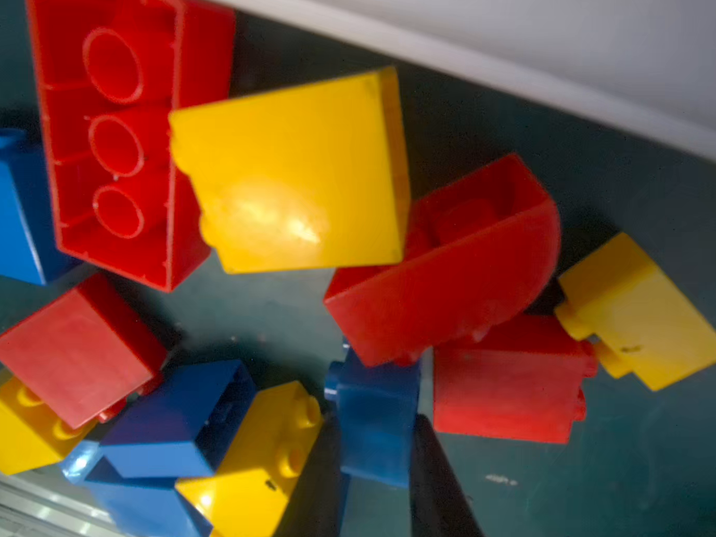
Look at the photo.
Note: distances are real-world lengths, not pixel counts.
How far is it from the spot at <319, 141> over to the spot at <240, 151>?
15 mm

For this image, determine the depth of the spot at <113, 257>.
93 mm

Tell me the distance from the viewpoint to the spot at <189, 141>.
66 mm

